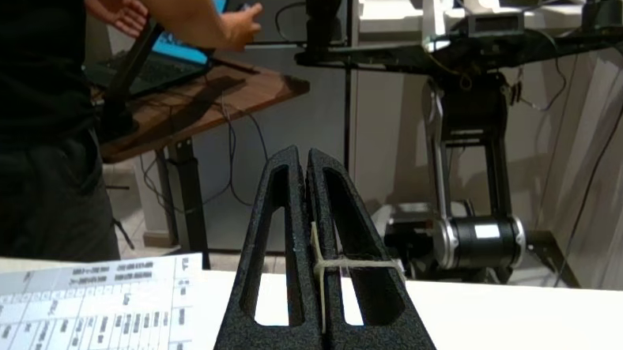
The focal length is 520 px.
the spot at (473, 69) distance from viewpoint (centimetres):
121.4
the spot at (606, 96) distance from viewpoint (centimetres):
149.0
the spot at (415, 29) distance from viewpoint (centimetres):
158.5
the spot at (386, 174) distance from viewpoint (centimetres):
185.9
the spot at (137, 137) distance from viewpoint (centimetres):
93.3
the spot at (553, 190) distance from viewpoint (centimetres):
177.7
